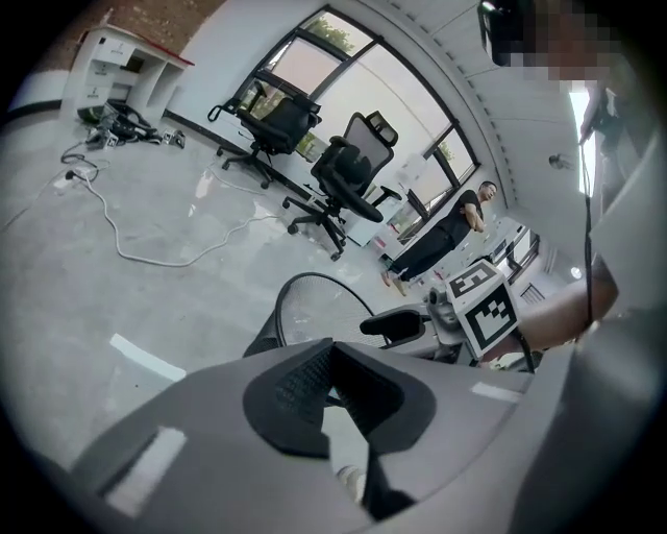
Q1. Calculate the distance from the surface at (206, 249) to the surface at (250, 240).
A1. 21.9 cm

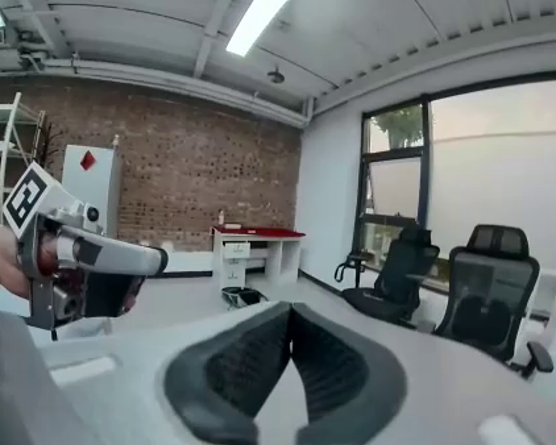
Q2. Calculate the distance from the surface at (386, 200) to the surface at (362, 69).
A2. 175.6 cm

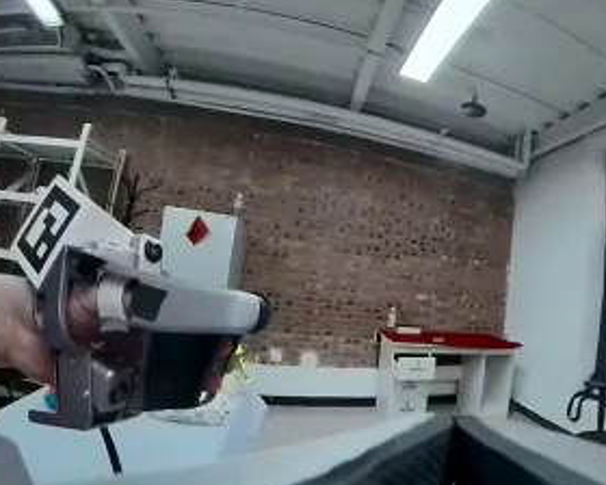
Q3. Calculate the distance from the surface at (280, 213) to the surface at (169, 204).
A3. 100.2 cm

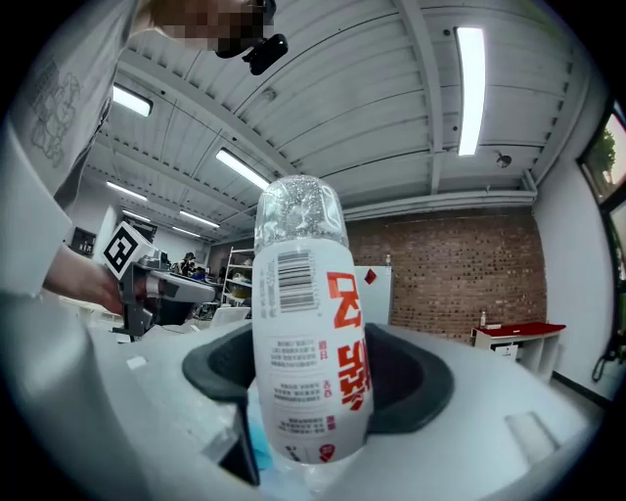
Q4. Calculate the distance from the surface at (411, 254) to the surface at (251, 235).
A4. 461.1 cm

